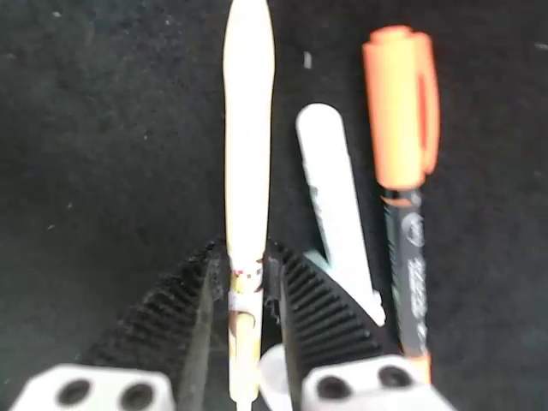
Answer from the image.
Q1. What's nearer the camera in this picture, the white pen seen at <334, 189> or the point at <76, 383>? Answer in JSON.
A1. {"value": "point at <76, 383>"}

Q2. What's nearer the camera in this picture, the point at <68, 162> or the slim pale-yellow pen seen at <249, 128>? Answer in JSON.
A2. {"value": "slim pale-yellow pen seen at <249, 128>"}

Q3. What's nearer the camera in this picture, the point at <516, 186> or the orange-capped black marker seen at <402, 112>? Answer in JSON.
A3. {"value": "orange-capped black marker seen at <402, 112>"}

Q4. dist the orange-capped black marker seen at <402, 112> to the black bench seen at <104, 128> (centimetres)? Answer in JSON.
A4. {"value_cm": 8.6}

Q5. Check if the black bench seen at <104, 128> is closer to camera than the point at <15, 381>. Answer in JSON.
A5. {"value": true}

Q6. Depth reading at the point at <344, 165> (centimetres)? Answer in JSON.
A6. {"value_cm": 11.5}

